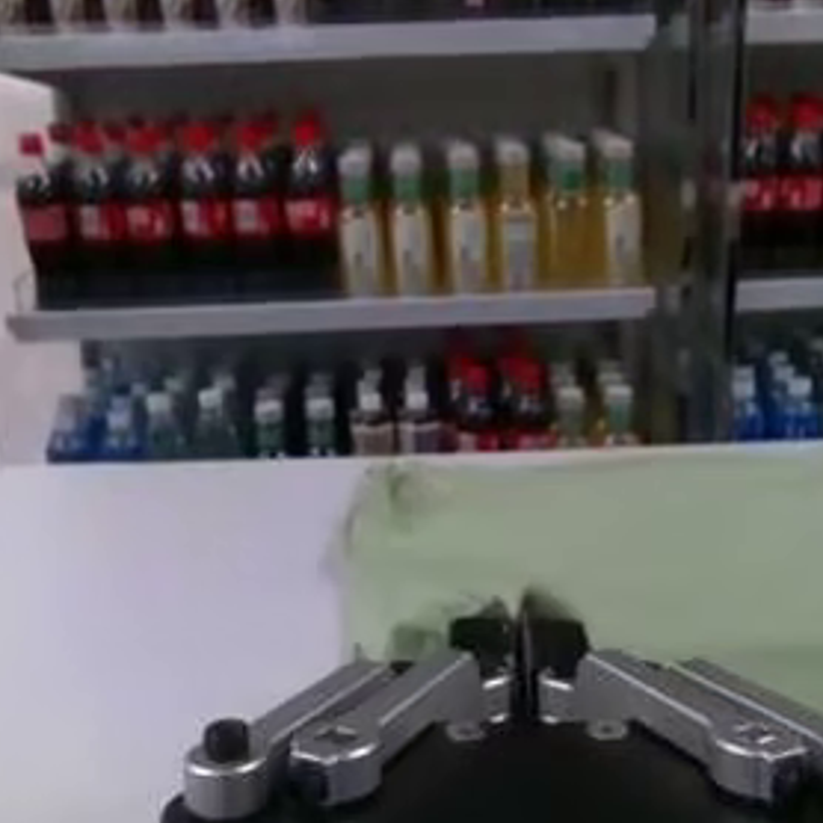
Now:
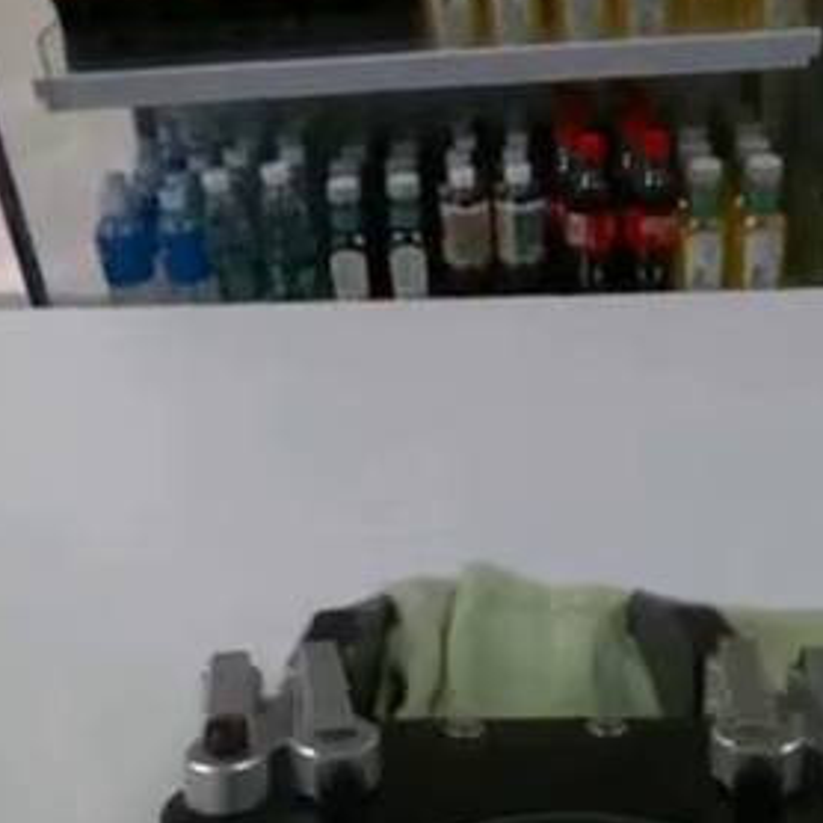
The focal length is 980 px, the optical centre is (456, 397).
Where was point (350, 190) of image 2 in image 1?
[275, 413]
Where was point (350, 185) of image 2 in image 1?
[275, 408]
